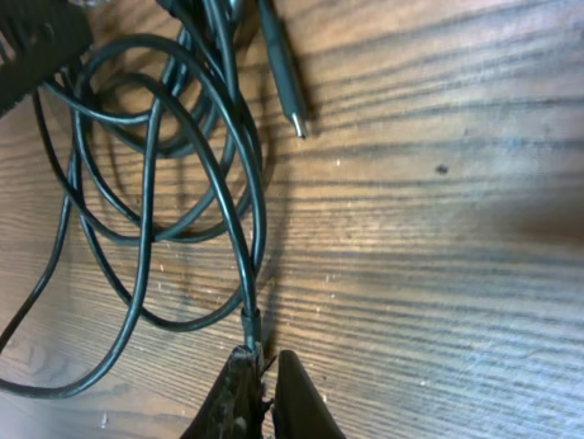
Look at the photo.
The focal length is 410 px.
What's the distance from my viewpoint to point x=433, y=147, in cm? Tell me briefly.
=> The depth of point x=433, y=147 is 11.6 centimeters.
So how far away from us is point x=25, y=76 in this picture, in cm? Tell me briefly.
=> The estimated depth of point x=25, y=76 from the camera is 14.6 centimeters.
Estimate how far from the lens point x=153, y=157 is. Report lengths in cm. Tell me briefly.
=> Point x=153, y=157 has a depth from the camera of 15.7 centimeters.
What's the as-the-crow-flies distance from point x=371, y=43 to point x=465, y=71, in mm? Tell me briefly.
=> The real-world distance between point x=371, y=43 and point x=465, y=71 is approximately 28 millimeters.
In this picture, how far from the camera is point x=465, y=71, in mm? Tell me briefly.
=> Point x=465, y=71 is at a depth of 107 millimeters.
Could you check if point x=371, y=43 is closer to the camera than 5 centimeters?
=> No.
